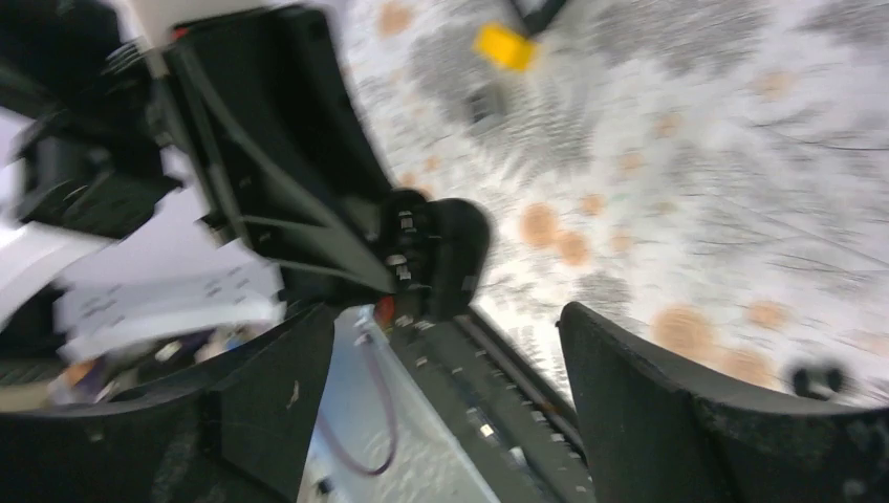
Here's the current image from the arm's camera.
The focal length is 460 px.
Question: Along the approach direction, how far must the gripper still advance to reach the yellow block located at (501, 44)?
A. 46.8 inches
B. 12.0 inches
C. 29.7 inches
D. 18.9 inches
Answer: B

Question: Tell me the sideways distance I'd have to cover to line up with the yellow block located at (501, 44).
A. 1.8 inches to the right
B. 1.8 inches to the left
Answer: A

